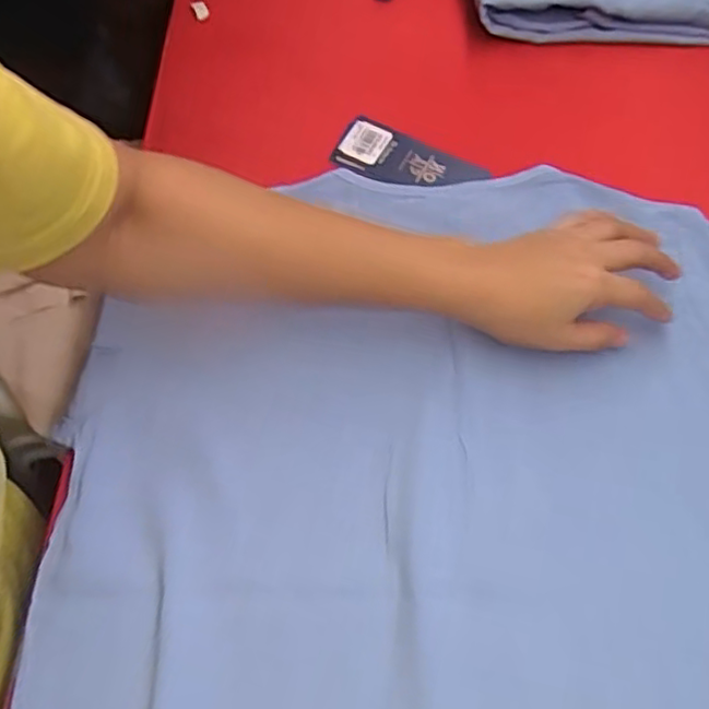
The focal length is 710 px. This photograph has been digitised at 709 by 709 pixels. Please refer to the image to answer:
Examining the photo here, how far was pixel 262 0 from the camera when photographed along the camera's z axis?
0.639 meters

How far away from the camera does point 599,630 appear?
39.6cm

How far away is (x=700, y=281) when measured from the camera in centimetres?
48.8

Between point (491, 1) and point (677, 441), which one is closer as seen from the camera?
point (677, 441)

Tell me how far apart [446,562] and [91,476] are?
0.215 metres

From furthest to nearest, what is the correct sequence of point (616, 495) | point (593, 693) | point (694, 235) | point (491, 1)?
point (491, 1) → point (694, 235) → point (616, 495) → point (593, 693)

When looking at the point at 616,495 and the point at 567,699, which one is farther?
the point at 616,495

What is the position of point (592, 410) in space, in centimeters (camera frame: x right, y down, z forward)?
(15.4, 3.5, 44.4)

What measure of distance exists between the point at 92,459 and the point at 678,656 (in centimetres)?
35.5

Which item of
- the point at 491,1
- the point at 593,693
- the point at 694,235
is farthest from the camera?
the point at 491,1

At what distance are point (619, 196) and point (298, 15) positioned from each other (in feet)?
1.090

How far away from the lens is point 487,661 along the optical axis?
39.3 cm

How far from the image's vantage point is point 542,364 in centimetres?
45.4

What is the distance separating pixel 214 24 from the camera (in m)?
0.629

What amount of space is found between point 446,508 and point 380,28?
0.432m

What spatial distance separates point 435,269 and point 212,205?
131 mm

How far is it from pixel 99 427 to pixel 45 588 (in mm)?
93

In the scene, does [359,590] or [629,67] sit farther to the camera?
[629,67]

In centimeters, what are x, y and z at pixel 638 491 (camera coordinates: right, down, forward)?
(17.6, 8.4, 42.4)

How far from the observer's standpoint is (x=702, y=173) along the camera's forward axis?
572 mm

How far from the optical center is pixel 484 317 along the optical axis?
42.5 cm

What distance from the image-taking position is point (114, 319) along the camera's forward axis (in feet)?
1.590

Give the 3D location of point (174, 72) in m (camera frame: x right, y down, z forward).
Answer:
(-0.156, -0.249, 0.631)
